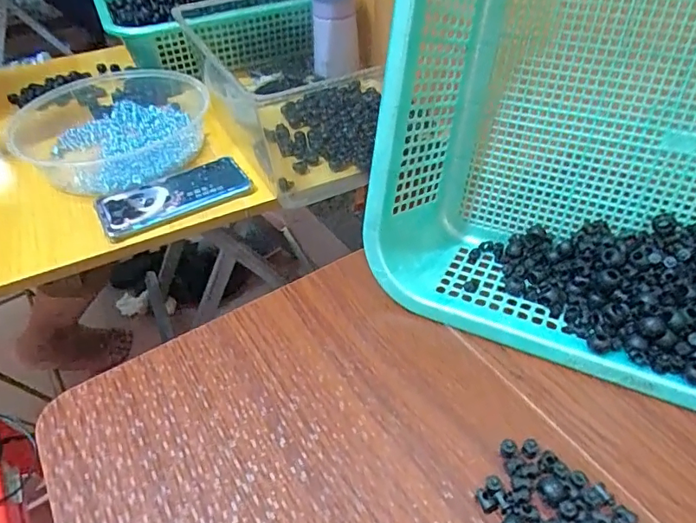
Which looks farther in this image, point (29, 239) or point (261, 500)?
point (29, 239)

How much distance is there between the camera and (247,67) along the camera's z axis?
2.973ft

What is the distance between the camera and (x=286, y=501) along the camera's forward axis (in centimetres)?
30.2

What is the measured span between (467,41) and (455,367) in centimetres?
26.1

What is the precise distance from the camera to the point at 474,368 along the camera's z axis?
36.2 cm

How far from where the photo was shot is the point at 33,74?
0.935 metres

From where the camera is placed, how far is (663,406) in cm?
33.9

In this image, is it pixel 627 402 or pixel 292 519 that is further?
pixel 627 402

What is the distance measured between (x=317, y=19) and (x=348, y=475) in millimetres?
769

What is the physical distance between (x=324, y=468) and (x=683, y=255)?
0.310 meters

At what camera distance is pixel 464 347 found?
0.377 m

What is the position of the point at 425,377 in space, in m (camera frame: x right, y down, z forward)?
(0.056, 0.083, 0.362)

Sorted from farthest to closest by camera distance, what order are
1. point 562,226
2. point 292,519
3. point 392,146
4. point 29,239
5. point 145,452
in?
point 29,239 > point 562,226 > point 392,146 > point 145,452 > point 292,519

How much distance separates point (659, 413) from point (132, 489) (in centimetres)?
34.5

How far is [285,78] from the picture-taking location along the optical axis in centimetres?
92.8

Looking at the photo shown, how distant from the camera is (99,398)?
363mm

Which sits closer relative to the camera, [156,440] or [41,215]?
[156,440]

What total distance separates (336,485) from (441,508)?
6.4 centimetres

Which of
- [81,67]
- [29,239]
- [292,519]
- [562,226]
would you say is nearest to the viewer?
[292,519]

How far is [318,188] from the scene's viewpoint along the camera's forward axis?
0.601m

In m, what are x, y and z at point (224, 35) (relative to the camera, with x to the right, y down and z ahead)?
(-0.212, -0.390, 0.863)

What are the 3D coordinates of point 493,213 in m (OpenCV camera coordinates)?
(0.130, -0.043, 0.451)

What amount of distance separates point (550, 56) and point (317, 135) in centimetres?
35.3
